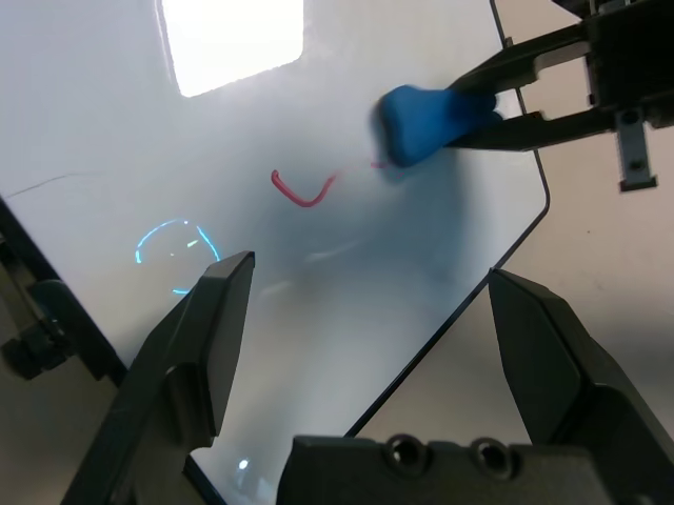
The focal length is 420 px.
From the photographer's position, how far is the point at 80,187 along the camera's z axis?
0.13m

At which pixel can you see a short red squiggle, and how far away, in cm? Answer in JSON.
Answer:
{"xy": [306, 203], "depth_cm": 19.8}

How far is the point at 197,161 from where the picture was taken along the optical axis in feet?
0.53

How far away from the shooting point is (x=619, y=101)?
0.533 ft

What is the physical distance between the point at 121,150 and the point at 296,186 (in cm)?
7.5

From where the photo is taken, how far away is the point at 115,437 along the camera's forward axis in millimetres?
62

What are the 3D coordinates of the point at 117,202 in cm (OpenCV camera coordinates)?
(-7.5, -1.8, 14.1)

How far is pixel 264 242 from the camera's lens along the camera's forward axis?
18.2cm

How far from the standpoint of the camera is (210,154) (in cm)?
16.5

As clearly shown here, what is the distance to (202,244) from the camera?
162 mm

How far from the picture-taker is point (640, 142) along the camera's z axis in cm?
17.1

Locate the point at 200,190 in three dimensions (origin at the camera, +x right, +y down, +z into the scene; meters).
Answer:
(-0.053, -0.025, 0.162)
